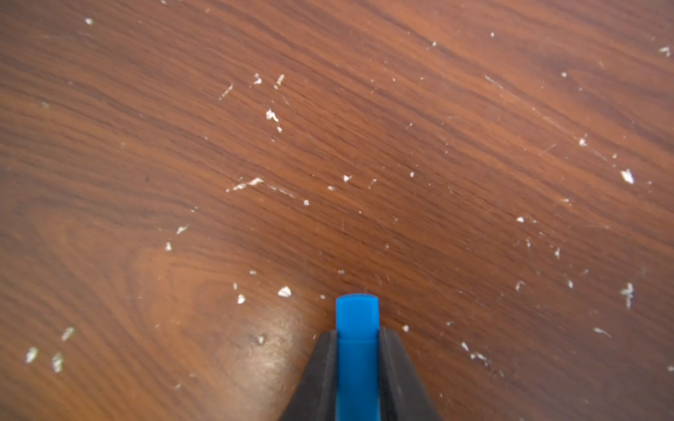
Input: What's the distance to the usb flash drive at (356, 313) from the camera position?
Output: about 9.0cm
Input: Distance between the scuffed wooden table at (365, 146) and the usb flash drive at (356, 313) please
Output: about 6.9cm
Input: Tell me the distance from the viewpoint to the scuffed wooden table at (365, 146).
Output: about 11.2cm
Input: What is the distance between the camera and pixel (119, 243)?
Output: about 10.3cm
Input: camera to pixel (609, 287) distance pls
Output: about 10.4cm
